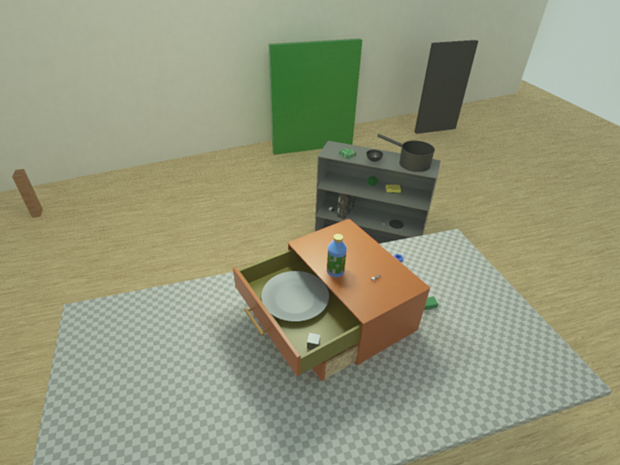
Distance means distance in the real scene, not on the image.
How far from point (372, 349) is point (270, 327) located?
36.5cm

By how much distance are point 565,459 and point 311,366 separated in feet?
4.91

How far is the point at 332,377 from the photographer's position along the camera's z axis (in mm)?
1373

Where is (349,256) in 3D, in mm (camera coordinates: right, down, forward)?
(146, 90, 1515)

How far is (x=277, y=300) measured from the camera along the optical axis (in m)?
1.47

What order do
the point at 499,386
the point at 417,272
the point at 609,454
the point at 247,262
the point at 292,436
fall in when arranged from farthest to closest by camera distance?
the point at 247,262 > the point at 609,454 > the point at 417,272 > the point at 499,386 > the point at 292,436

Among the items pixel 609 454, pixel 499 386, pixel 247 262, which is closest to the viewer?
pixel 499 386

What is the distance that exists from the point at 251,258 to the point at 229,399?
1688mm

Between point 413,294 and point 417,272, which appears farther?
point 417,272

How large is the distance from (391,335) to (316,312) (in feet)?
0.89

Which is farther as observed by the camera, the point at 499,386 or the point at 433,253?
the point at 433,253

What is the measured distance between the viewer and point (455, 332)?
1.53 m

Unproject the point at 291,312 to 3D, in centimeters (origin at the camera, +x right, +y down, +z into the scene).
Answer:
(-6.4, 27.9, 143.0)

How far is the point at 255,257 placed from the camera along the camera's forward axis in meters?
2.96

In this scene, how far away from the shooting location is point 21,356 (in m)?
2.28

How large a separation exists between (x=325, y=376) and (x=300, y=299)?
27.9 cm

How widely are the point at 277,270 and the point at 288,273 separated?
5.9 cm

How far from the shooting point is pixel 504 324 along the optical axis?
5.138ft

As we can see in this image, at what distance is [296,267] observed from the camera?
1613 mm

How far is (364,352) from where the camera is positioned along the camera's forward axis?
138.5 cm

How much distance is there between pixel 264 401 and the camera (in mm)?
1301

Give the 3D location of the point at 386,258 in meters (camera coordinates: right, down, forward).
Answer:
(0.278, 0.098, 1.510)
